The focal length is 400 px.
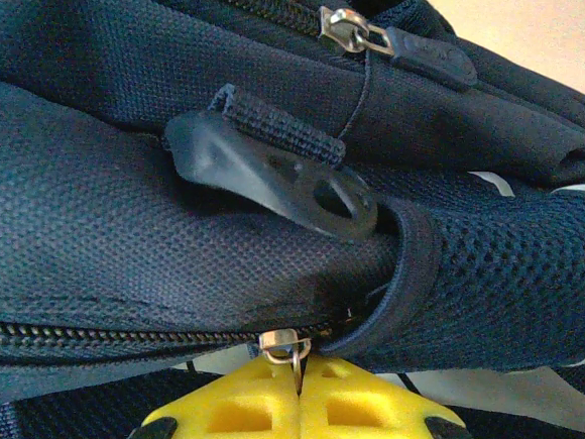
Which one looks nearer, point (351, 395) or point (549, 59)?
point (351, 395)

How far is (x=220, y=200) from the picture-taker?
2.90 inches

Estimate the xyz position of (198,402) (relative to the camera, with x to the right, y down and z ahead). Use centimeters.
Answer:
(-1.6, 3.1, 6.7)

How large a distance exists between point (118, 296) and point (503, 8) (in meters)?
0.481

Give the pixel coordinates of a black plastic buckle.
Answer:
[270, 175]

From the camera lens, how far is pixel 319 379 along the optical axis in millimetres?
75

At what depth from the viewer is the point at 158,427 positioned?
60 millimetres

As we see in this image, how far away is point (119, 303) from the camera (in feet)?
0.222

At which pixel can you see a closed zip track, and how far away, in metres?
(119, 333), 0.069 metres

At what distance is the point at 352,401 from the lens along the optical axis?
0.070 meters

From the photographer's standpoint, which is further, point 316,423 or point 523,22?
point 523,22

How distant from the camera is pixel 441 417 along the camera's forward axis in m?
0.062

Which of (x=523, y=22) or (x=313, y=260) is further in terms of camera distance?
(x=523, y=22)

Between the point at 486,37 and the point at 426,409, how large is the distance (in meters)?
0.485

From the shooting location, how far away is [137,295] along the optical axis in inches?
2.67

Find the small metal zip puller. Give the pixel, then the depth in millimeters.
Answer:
(287, 346), 80 millimeters

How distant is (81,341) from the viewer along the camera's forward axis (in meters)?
0.068

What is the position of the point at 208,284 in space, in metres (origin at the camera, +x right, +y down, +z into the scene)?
(-0.015, 0.011, 0.069)

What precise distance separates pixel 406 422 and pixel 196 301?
4.0cm
